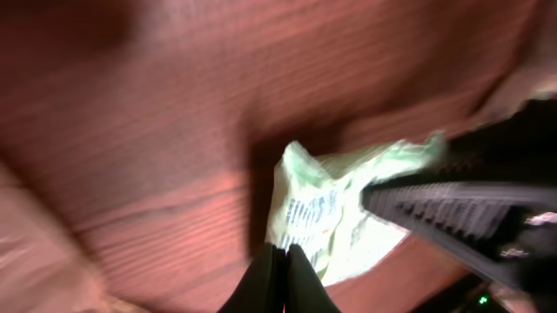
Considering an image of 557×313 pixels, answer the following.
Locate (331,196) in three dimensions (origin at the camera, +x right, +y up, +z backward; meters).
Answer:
(0.029, -0.023, -0.162)

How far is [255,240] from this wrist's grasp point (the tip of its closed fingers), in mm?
104

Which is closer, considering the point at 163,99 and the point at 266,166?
the point at 163,99

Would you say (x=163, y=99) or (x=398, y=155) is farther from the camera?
(x=398, y=155)

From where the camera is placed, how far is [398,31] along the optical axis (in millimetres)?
163

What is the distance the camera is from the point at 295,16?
0.133 meters

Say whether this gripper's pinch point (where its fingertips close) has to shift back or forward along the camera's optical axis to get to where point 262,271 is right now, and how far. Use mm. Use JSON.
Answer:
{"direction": "back", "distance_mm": 24}

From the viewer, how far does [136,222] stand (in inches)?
5.84

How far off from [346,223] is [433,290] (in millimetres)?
341

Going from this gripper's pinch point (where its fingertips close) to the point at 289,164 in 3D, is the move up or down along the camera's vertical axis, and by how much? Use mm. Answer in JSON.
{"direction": "up", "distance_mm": 30}

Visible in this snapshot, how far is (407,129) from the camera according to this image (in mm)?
210

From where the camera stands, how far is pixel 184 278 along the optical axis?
7.23 inches

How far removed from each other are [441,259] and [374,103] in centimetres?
29.6

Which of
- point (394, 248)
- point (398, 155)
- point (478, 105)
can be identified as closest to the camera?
point (398, 155)

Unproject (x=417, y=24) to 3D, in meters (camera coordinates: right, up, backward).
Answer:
(0.081, 0.079, -0.166)

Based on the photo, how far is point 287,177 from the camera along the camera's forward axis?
0.153m

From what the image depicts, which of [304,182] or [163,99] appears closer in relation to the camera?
[163,99]

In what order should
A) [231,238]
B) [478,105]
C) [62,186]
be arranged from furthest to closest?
[478,105]
[231,238]
[62,186]

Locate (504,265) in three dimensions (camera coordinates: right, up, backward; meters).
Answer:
(0.102, -0.049, -0.127)

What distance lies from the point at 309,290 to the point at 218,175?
0.104 meters

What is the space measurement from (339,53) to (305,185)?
74 millimetres

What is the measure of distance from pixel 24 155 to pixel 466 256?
0.655ft

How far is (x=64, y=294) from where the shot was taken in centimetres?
15.0

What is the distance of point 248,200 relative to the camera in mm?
175

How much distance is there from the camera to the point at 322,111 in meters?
0.167

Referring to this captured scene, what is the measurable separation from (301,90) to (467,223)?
10.3 centimetres

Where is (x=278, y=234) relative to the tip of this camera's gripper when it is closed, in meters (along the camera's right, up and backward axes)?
(0.000, -0.012, -0.074)
